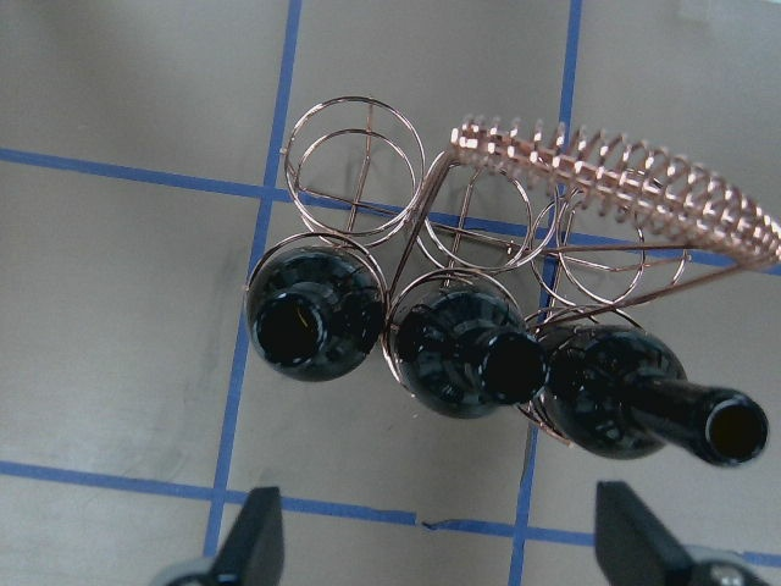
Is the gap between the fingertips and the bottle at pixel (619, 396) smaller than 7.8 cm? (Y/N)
N

